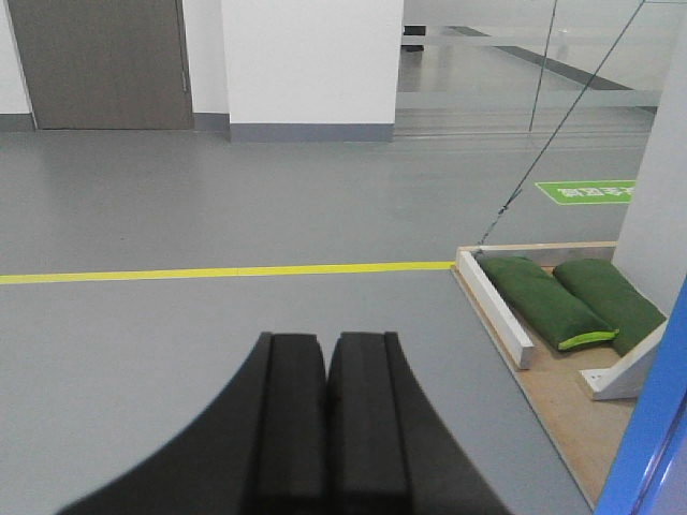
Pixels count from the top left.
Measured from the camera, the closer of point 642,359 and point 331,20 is point 642,359.
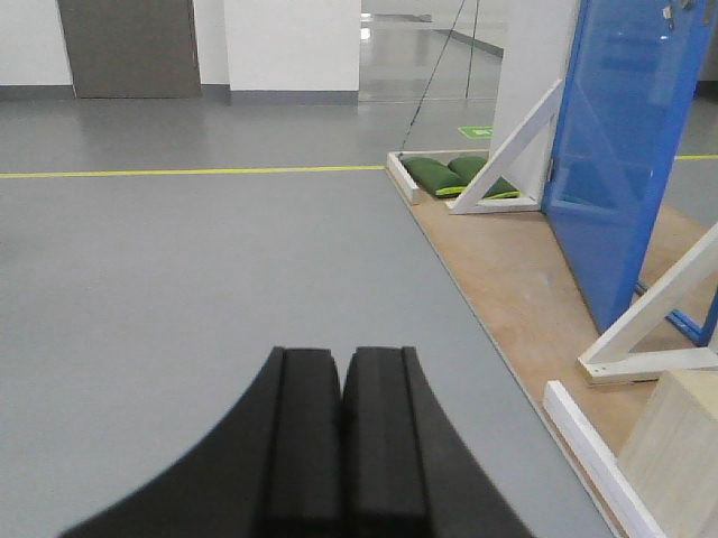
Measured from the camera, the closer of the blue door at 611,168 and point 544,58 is the blue door at 611,168.
